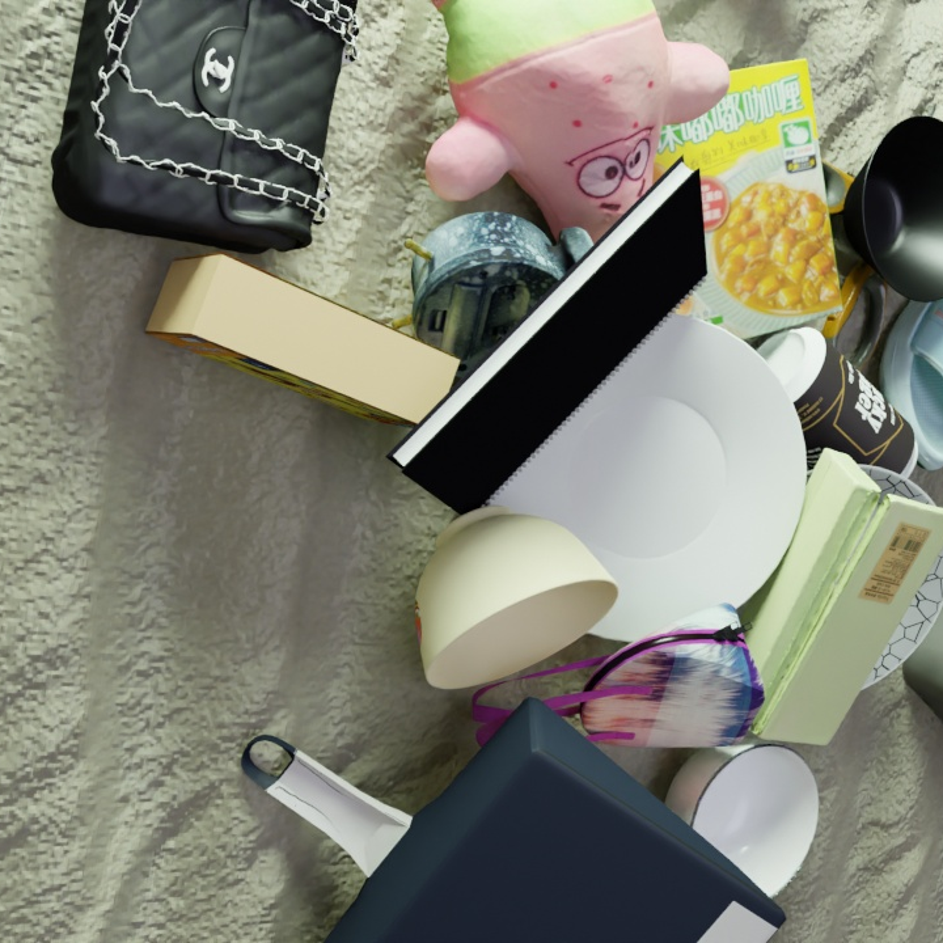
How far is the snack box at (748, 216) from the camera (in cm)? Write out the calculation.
Opposite edges: (730, 73), (771, 333)
Actual span ~ 17.1 cm
Apparent span = sqrt((771 - 730)**2 + (333 - 73)**2) = 263 px
Focal length ~ 1200 px
Distance = focal length * actual span / apparent span = 1200 * 17.1 / 263 = 78.0 cm
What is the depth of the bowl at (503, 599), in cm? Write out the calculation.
Opposite edges: (416, 595), (617, 595)
Actual span ~ 11.5 cm
Apparent span = 617 - 416 = 201 px
Distance = focal length * actual span / apparent span = 1200 * 11.5 / 201 = 68.7 cm
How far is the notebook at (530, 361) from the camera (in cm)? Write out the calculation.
Opposite edges: (700, 177), (407, 477)
Actual span ~ 22.7 cm
Apparent span = sqrt((700 - 407)**2 + (477 - 177)**2) = 419 px
Distance = focal length * actual span / apparent span = 1200 * 22.7 / 419 = 65.0 cm
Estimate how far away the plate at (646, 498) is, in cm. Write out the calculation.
Opposite edges: (798, 421), (589, 632)
Actual span ~ 18.7 cm
Apparent span = sqrt((798 - 589)**2 + (632 - 421)**2) = 297 px
Distance = focal length * actual span / apparent span = 1200 * 18.7 / 297 = 75.6 cm
